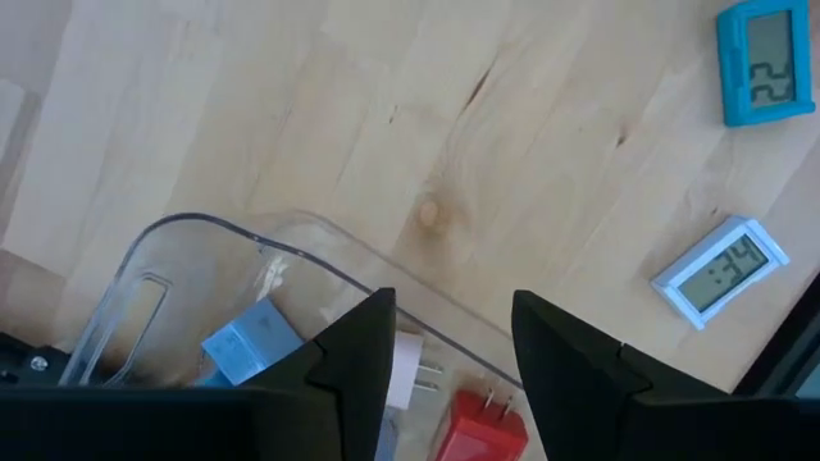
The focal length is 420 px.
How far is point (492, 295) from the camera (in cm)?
25.9
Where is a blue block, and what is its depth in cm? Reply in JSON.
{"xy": [250, 346], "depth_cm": 22.5}
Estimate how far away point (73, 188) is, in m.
0.264
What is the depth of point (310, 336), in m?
0.271
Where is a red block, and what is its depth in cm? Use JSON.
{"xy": [486, 429], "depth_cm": 24.3}
